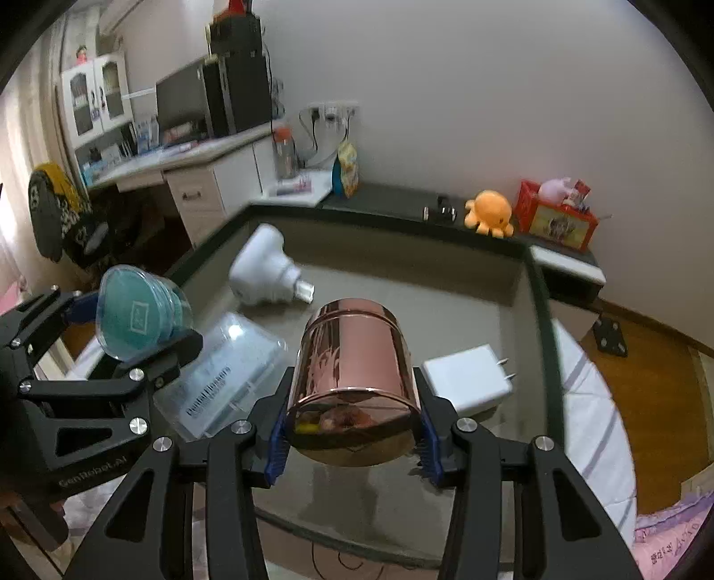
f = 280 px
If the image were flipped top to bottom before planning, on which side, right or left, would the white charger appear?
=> right
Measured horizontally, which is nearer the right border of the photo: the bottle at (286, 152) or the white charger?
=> the white charger
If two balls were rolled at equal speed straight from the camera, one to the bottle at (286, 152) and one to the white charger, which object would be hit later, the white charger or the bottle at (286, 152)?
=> the bottle
